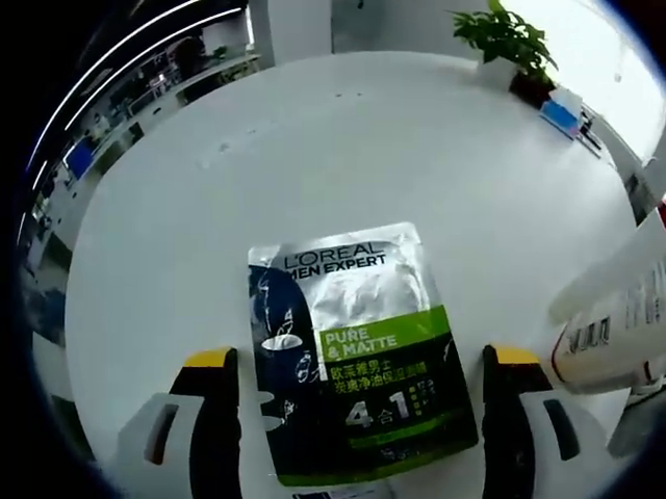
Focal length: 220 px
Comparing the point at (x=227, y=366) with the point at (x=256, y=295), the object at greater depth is the point at (x=256, y=295).
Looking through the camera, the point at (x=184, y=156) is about 23.5 centimeters away.
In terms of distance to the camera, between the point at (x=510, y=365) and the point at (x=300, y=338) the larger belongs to the point at (x=300, y=338).
